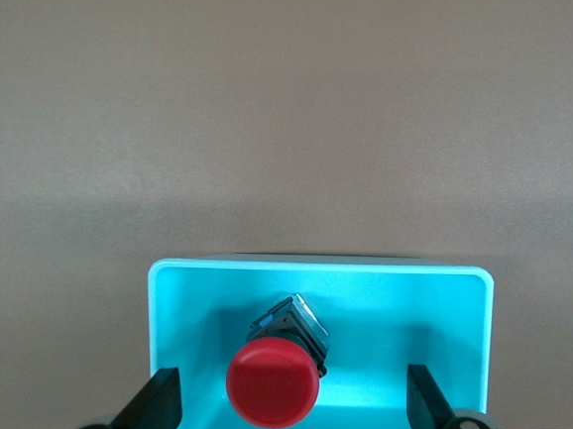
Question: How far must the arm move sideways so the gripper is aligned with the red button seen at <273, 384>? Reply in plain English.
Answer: The sideways correction needed to align the end effector with the red button seen at <273, 384> is 9 millimeters to the left.

